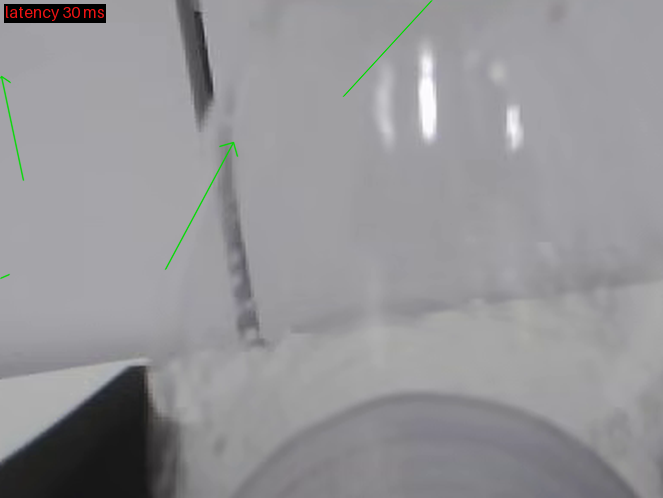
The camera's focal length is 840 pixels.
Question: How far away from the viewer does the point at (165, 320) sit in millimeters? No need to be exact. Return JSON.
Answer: {"answer_mm": 346}

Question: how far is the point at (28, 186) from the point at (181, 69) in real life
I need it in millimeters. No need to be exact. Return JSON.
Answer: {"answer_mm": 70}

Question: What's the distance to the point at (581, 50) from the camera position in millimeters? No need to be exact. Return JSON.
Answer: {"answer_mm": 322}

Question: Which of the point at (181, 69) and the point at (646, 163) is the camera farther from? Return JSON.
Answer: {"answer": "point at (646, 163)"}

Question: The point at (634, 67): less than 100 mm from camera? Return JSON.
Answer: {"answer": false}

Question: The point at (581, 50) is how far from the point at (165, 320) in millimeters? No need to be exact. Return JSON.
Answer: {"answer_mm": 196}

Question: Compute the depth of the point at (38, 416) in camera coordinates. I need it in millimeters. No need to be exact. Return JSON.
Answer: {"answer_mm": 322}

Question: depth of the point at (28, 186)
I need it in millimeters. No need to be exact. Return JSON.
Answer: {"answer_mm": 313}

